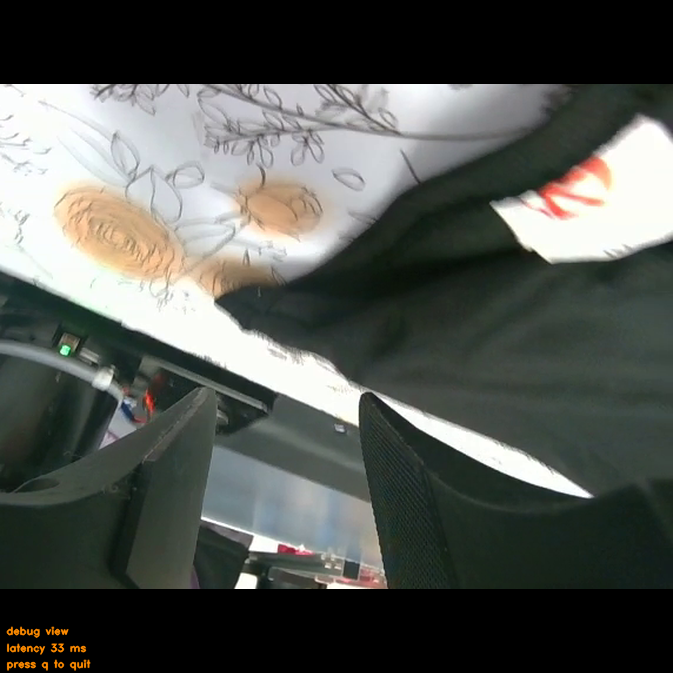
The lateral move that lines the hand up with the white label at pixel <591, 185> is 5.7 centimetres to the right.
